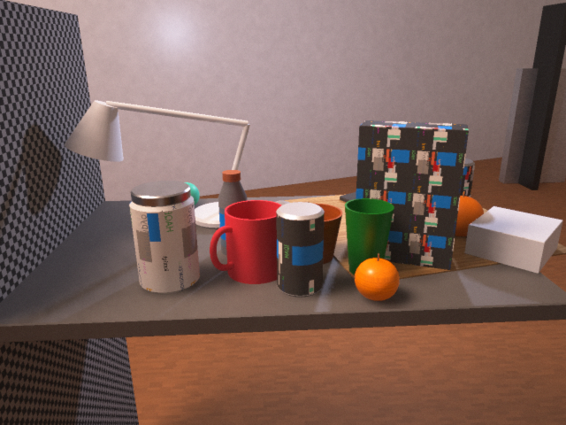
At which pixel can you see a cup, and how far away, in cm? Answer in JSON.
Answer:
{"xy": [367, 229], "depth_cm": 64.5}

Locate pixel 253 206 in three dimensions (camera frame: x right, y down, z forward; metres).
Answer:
(-0.048, -0.009, 0.720)

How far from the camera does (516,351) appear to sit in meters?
1.694

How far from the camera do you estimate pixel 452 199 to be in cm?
66.4

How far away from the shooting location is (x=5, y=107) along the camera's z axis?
65.3 cm

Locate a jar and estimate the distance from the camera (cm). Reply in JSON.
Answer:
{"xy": [164, 235], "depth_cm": 60.9}

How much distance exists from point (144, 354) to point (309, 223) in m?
1.343

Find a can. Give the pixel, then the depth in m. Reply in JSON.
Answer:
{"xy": [300, 249], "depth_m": 0.604}

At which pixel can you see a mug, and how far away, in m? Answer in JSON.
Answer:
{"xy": [248, 242], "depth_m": 0.647}

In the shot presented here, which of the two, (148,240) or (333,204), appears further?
(333,204)

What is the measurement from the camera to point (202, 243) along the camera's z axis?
31.95 inches

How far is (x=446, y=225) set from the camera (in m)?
0.680

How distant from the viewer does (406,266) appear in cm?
71.6

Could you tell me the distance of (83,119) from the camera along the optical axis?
0.788m

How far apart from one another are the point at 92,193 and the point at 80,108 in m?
0.181

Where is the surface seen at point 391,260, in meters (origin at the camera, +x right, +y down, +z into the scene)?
(0.176, 0.078, 0.727)

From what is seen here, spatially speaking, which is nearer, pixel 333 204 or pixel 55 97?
pixel 55 97

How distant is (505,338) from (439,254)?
1.321m

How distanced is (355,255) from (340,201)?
1.196ft

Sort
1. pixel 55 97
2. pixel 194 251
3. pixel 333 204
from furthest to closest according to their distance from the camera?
pixel 333 204 > pixel 55 97 > pixel 194 251

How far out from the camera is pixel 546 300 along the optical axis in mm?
619
